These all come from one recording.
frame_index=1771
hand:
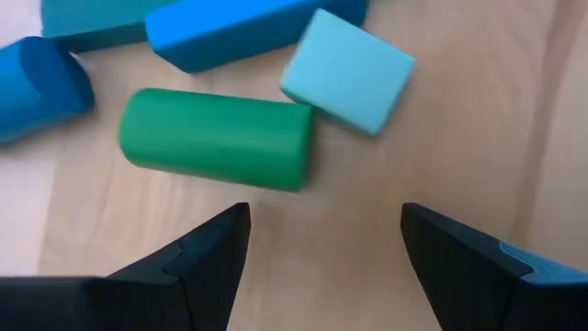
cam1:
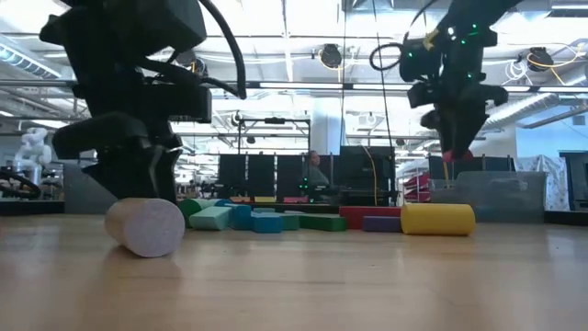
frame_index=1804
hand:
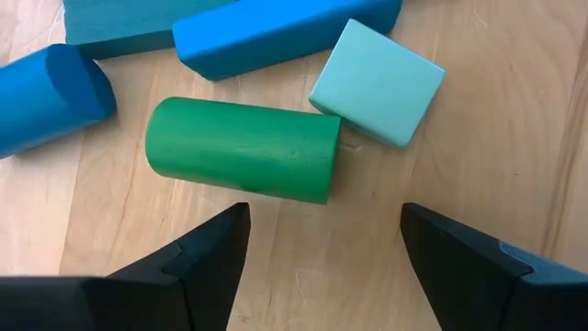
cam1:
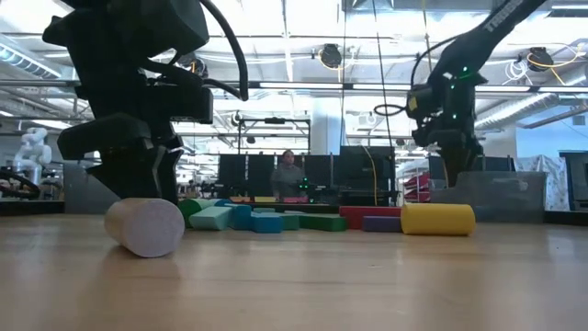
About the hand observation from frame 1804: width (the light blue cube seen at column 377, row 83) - 36 millimetres
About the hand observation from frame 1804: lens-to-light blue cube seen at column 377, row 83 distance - 96 millimetres
